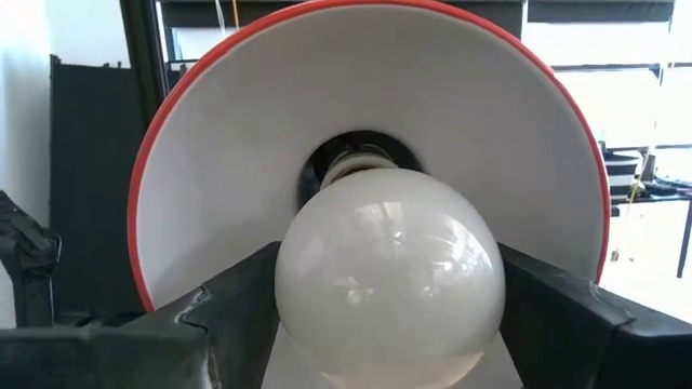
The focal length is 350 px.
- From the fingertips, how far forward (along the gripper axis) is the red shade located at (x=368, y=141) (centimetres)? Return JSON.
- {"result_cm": 2.8}
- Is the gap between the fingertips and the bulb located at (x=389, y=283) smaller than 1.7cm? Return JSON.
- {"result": false}
